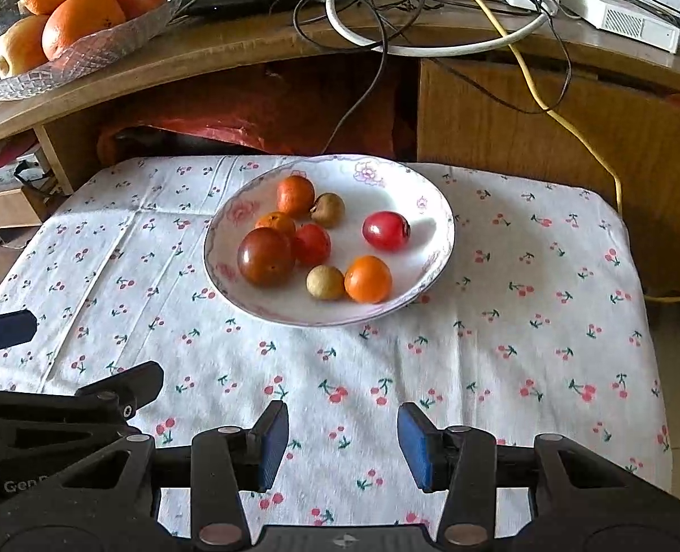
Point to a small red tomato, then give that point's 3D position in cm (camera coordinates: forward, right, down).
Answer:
[313,244], at (29.5, -1.8, -2.2)

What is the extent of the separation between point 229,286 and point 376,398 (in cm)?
12.3

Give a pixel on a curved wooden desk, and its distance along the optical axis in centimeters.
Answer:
[243,53], 30.2 centimeters

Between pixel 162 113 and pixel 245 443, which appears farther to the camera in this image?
pixel 162 113

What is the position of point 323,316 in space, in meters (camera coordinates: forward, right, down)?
(0.272, -0.011, 0.026)

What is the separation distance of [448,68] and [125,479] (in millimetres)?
314

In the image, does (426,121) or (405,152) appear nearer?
(426,121)

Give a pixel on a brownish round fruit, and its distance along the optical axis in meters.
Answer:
(327, 209), 0.324 meters

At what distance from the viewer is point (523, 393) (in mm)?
226

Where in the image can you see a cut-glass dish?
[79,62]

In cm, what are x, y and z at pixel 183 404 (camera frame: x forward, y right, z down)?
(24.7, -10.1, 8.2)

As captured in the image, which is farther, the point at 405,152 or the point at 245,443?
the point at 405,152

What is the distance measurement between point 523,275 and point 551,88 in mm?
161

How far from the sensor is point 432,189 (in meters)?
0.313

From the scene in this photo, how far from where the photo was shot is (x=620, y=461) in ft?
0.604

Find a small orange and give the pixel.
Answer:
(275,221)

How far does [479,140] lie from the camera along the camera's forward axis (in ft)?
1.137

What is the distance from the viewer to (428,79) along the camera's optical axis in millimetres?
317

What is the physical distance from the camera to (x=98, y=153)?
435mm

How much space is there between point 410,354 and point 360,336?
0.035 m

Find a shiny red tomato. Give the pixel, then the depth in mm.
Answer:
[387, 230], 294 mm

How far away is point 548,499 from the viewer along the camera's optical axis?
0.197ft

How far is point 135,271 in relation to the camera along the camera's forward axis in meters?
0.330
